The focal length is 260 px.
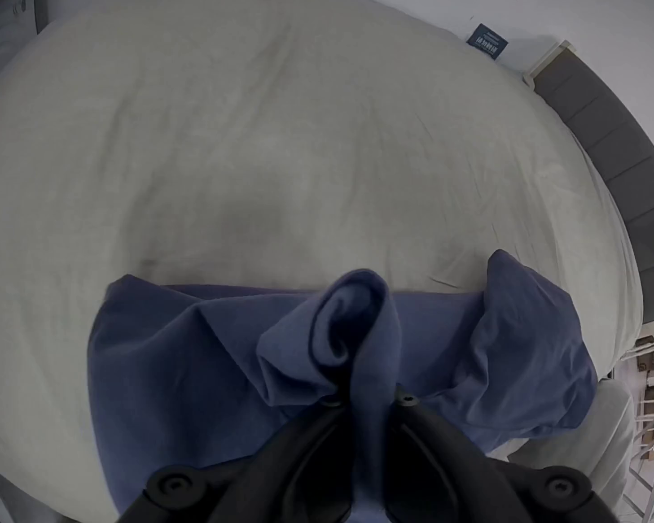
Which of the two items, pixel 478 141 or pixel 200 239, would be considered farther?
pixel 478 141

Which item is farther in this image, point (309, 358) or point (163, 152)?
point (163, 152)

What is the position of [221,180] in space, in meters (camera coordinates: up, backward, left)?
(0.061, -0.178, 0.080)

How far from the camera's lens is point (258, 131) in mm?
203

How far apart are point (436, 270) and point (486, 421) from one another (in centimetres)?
13.0

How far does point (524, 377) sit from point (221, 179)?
0.262 meters

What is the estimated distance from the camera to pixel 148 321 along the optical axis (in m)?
0.125

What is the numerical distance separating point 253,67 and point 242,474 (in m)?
0.332

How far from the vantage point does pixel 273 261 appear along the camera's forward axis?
170 millimetres

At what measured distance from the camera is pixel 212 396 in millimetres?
119

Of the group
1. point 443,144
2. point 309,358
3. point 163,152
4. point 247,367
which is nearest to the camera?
point 309,358

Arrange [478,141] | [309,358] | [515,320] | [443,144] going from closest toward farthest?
[309,358] → [515,320] → [443,144] → [478,141]

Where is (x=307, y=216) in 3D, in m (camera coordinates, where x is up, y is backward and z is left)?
(0.033, -0.188, 0.015)

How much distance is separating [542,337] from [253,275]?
210 millimetres

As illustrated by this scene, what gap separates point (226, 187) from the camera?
178 millimetres

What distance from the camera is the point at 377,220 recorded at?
8.08 inches

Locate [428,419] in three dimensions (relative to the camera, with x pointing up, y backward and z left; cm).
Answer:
(-5.2, -6.9, -3.2)

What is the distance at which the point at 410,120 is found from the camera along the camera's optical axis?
0.892 feet

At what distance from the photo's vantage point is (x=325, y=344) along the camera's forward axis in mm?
98

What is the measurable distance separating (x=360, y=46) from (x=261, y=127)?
0.902 ft

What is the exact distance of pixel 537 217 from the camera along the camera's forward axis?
296 mm

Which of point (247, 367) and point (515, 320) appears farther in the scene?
point (515, 320)

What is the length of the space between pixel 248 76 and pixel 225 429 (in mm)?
309
